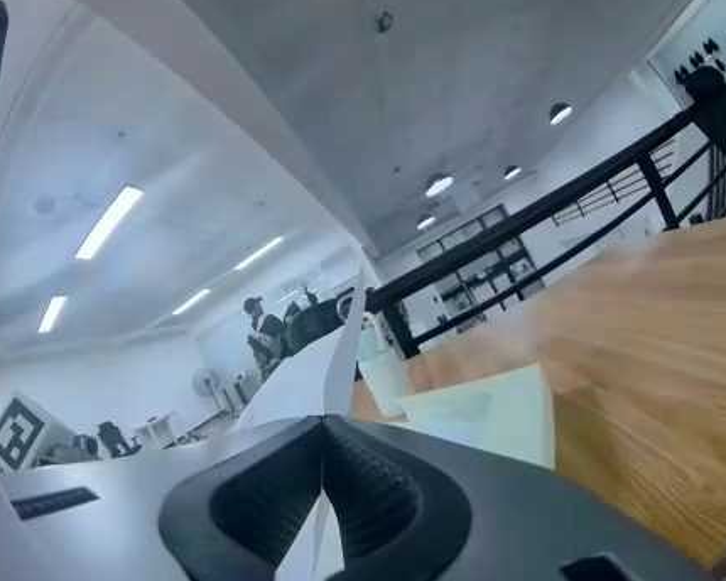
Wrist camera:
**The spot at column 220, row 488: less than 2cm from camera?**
nope

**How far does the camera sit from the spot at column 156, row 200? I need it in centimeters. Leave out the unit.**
263.5

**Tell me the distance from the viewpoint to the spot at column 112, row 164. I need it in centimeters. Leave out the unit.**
186.4

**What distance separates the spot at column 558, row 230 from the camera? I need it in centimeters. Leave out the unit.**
536.2

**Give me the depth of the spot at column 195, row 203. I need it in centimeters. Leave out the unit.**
309.4

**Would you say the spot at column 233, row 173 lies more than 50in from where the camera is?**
yep

